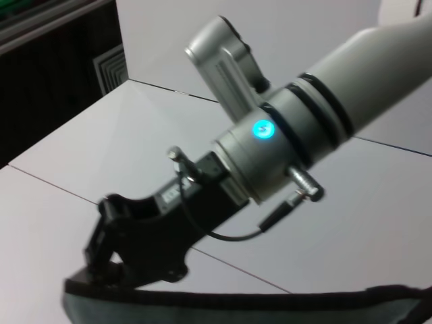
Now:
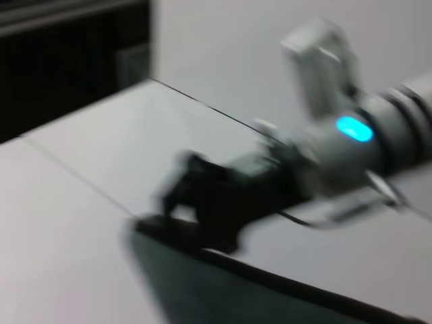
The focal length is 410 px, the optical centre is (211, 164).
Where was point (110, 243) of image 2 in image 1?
hidden
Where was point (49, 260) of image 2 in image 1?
[55, 281]
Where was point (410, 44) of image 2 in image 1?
out of view
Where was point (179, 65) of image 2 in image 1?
[149, 60]
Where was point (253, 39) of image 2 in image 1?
[216, 17]
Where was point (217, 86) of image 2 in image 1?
[191, 72]
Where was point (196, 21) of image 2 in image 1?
[155, 12]
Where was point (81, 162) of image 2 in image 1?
[70, 177]
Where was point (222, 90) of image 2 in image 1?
[197, 76]
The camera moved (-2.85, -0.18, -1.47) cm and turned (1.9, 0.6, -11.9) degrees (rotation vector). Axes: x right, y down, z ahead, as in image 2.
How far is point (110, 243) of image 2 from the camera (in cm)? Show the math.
Same point in image 1: hidden, so can't triangulate
Depth by eye: about 64.9 cm
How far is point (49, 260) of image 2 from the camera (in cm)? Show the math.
Same point in image 1: (55, 281)
Lens distortion: small
With the camera's turn undone = (55, 281) rotated by (-1.9, -0.6, 11.9) degrees = (26, 261)
Disparity in x = 26 - 49 = -23 px
Pixels from centre = 26 - 211 = -185 px
Depth = (focal length * move right - pixels from centre * move ahead) / disparity = (410 * (-2.85) - (-185) * (-1.47)) / (-23) = (-1168.5 - 271.95) / (-23) = -1440.45 / (-23) = 62.6 cm
